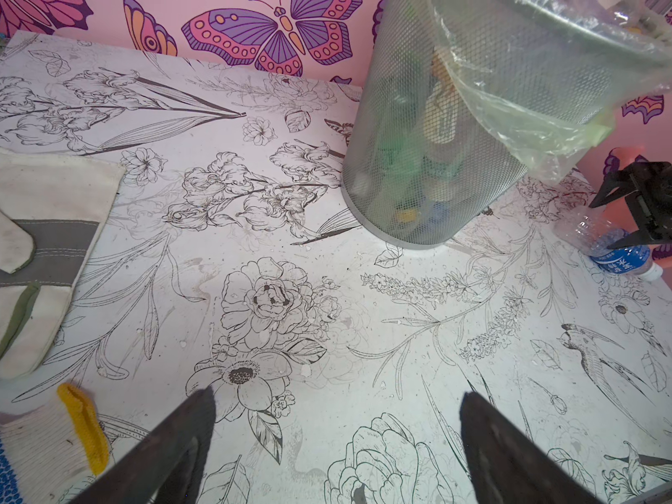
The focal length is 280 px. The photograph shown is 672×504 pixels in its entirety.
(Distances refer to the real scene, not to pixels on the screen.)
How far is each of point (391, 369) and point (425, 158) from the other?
8.85 inches

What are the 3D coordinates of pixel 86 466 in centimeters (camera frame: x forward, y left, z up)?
(22.6, 19.6, -15.8)

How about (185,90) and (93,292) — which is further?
(185,90)

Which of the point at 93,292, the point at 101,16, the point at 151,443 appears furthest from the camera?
the point at 101,16

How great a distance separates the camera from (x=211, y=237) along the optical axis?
35.4 cm

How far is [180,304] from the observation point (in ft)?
1.008

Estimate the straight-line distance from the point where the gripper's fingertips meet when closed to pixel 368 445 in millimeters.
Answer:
235

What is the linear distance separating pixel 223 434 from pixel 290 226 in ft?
0.762

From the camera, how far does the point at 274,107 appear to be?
0.506 m

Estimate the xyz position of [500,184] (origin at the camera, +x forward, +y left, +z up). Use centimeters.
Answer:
(30.5, -18.0, 7.0)

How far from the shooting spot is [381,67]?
0.291 metres

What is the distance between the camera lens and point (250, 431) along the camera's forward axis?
269mm

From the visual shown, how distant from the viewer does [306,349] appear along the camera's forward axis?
1.040 ft

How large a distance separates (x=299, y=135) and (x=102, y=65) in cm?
32.3

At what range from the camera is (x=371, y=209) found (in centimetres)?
39.3

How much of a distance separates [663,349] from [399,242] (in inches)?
18.48

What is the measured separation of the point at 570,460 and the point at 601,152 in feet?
2.253

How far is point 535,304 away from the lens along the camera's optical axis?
43.4 cm

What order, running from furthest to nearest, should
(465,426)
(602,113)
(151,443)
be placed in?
(602,113) → (465,426) → (151,443)

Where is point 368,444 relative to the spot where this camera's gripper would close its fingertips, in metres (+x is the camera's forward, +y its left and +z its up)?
(0.191, -0.032, -0.133)

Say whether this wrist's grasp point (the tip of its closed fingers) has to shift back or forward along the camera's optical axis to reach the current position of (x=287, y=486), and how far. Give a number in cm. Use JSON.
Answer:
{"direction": "forward", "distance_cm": 16.0}

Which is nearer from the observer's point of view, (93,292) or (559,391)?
(93,292)

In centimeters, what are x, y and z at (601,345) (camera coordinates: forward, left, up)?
(42.6, -40.4, -13.3)

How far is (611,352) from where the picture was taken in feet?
1.388

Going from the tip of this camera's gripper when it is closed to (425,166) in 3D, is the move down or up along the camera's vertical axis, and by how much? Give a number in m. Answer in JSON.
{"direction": "up", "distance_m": 0.135}

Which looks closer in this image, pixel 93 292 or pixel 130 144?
pixel 93 292

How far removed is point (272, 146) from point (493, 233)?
401mm
